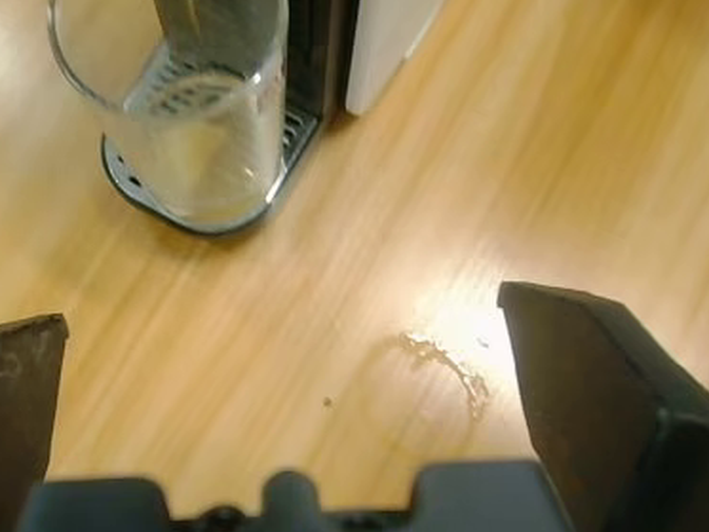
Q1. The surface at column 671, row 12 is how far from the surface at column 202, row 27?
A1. 24.9 cm

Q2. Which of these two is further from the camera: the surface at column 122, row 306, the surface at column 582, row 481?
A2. the surface at column 122, row 306

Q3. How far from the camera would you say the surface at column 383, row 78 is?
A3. 29.0 cm

